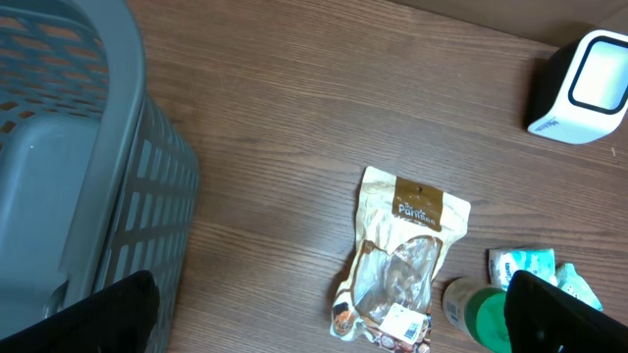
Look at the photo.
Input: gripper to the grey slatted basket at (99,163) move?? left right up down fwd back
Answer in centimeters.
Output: Left by 10.3cm, up by 1.1cm, forward by 6.9cm.
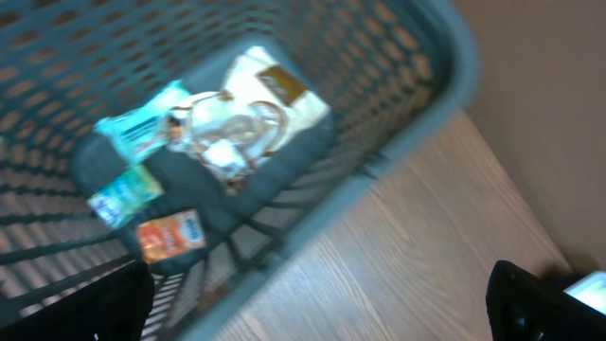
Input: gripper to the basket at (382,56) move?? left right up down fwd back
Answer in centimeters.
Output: Right by 8.9cm, up by 3.6cm, forward by 30.3cm.
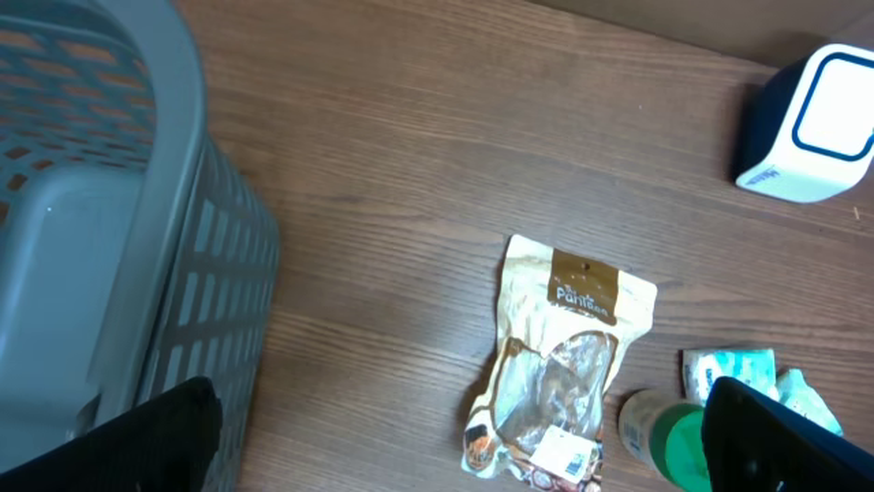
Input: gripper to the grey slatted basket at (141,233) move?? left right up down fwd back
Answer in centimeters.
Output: Left by 10.4cm, up by 0.9cm, forward by 6.9cm.
